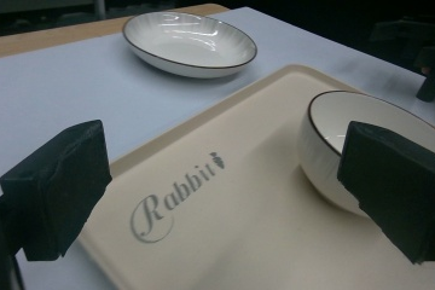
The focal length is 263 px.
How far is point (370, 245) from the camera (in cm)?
19.6
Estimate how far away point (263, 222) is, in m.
0.195
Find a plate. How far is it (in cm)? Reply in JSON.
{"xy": [190, 41], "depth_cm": 40.8}
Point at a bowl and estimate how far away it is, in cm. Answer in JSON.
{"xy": [336, 121], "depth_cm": 23.1}
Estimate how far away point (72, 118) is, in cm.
24.5
